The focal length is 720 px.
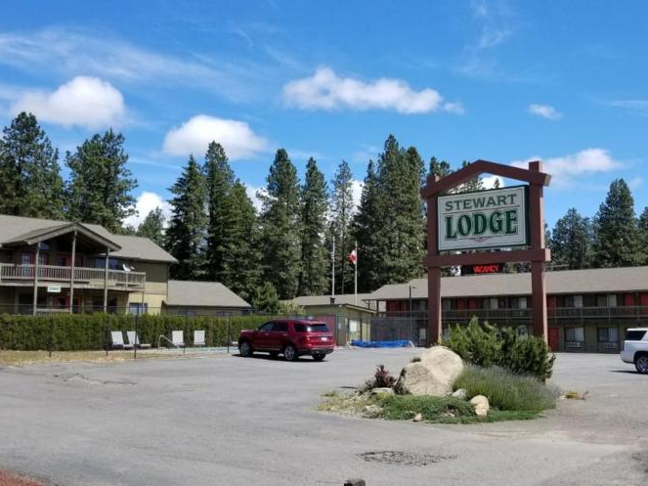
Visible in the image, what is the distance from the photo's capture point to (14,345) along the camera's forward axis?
107 ft

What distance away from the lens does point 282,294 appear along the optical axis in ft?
248

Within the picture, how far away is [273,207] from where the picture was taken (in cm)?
7791

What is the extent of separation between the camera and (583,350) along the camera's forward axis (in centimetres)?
5681

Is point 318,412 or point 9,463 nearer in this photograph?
point 9,463

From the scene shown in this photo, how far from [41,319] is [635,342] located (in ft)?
86.2

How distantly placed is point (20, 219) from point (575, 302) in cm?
4263

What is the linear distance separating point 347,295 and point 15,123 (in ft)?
120

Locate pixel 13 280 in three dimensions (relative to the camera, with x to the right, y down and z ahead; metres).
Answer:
(-17.92, 2.15, 43.19)

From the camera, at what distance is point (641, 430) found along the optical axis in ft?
43.7

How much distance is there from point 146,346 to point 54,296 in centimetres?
1167

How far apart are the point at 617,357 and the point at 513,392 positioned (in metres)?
33.2

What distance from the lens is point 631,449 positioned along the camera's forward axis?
36.8ft

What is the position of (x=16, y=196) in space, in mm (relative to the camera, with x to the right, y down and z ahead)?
(-28892, -4423, 70295)

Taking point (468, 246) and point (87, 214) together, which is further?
point (87, 214)

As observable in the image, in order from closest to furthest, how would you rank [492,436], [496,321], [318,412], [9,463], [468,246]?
[9,463], [492,436], [318,412], [468,246], [496,321]

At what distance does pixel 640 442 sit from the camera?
11.9 m

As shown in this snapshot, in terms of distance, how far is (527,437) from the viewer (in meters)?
12.6

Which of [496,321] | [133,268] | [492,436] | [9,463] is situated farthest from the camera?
[496,321]

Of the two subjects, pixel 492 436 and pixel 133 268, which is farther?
pixel 133 268

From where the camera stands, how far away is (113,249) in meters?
46.8

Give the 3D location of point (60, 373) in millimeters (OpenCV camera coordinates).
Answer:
(-8751, 4330, 24731)

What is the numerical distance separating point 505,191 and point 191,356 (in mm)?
18546
